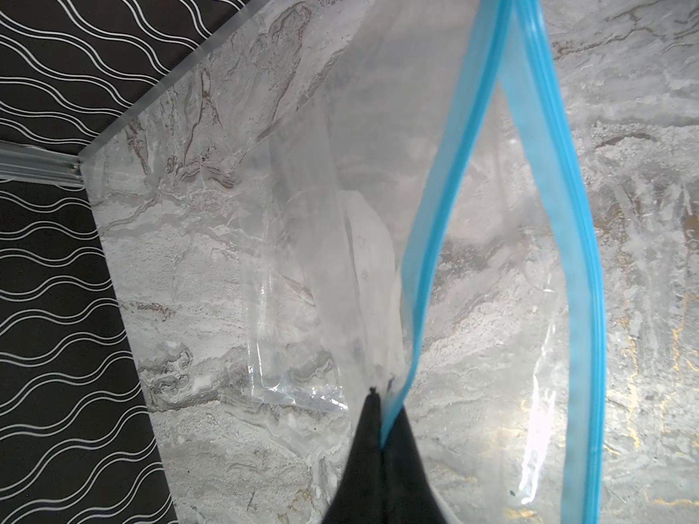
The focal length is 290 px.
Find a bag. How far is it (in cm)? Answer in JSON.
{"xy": [471, 246], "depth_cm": 26.5}
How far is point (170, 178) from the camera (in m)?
0.378
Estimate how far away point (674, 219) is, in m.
0.219
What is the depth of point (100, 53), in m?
0.352
